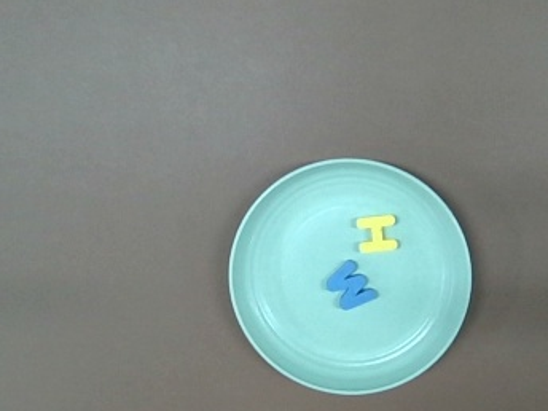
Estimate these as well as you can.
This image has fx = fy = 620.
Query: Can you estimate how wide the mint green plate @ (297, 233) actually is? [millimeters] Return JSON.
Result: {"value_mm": 199}
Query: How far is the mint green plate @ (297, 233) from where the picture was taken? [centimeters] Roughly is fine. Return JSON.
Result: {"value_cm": 52}
